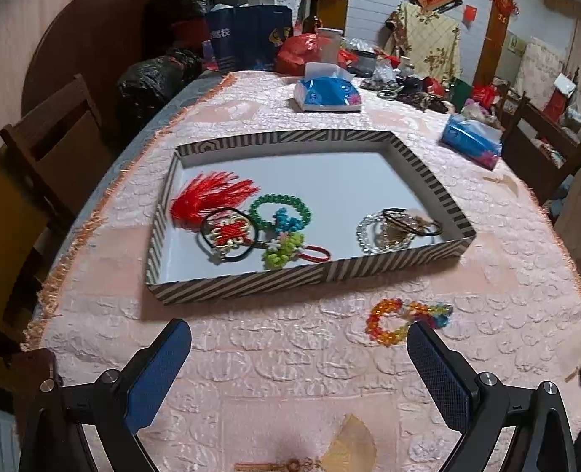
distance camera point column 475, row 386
5.6 centimetres.
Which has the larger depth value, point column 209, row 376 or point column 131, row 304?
Point column 131, row 304.
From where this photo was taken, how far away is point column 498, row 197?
35.0 centimetres.
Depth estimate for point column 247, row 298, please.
22.2 centimetres.
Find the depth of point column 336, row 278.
22.7 centimetres.
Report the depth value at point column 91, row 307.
20.3 centimetres.
